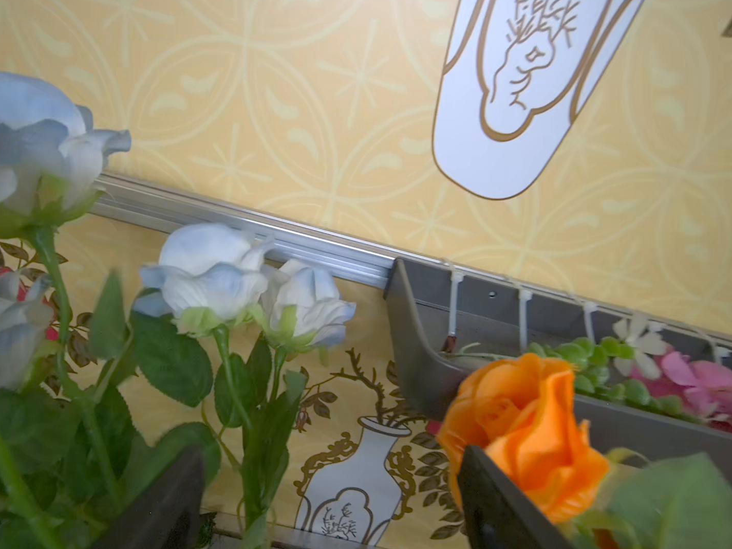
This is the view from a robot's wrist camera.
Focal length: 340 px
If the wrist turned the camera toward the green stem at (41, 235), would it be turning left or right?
left
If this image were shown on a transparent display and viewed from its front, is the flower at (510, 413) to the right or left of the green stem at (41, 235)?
right
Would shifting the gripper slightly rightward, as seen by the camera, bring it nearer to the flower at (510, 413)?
yes
